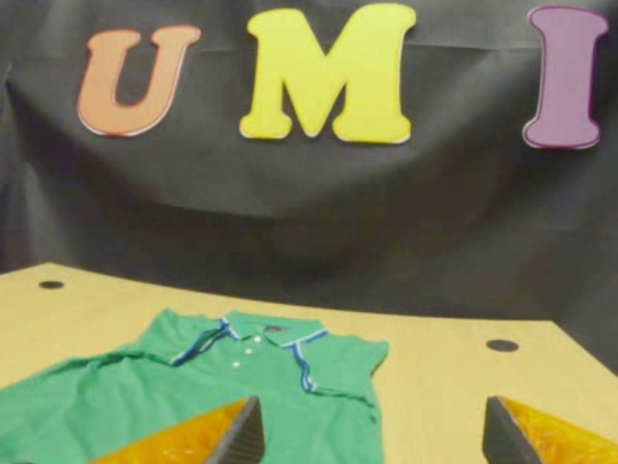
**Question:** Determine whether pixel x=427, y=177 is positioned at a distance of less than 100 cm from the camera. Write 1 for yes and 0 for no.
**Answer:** 1

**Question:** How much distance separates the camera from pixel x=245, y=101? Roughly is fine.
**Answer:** 88 cm

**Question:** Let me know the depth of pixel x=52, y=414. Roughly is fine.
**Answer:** 40 cm

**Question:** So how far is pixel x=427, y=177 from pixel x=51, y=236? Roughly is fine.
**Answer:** 94 cm

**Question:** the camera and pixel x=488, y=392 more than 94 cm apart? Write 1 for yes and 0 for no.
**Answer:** 0

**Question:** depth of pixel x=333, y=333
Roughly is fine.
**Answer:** 70 cm

